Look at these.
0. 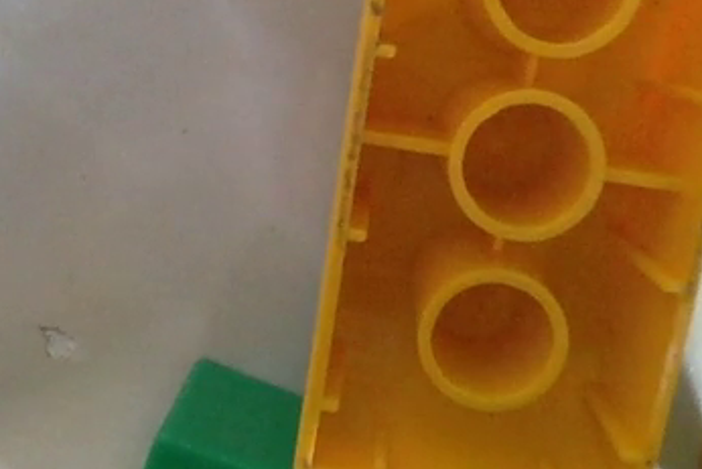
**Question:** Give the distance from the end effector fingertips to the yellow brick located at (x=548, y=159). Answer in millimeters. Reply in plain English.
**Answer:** Around 45 mm, I'd say.

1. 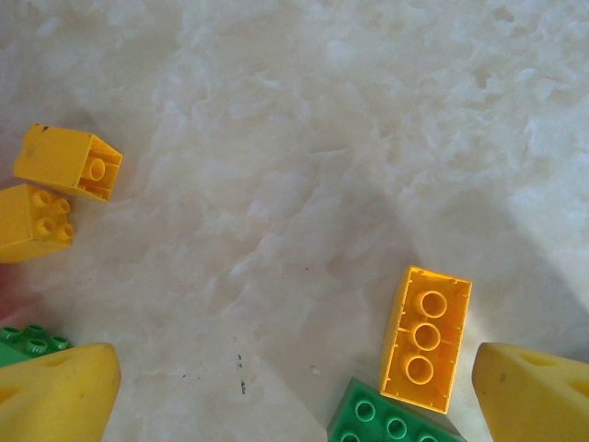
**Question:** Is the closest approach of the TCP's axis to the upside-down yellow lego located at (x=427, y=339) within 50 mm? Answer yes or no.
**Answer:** no

